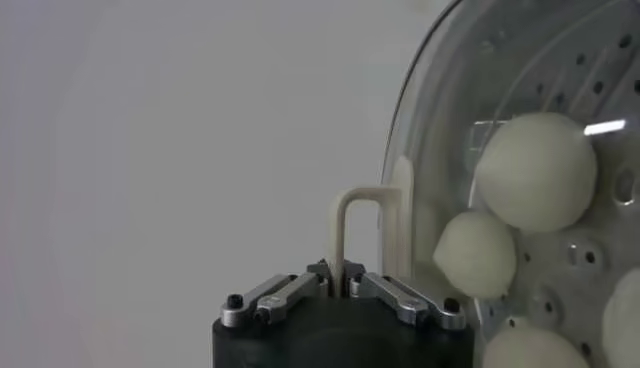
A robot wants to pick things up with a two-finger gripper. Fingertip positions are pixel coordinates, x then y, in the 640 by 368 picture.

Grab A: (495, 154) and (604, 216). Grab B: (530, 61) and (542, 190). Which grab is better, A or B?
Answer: A

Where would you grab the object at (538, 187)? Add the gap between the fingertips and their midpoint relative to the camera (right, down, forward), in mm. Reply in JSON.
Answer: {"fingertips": [[514, 232], [572, 113]], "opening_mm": 83, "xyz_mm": [138, -4, 205]}

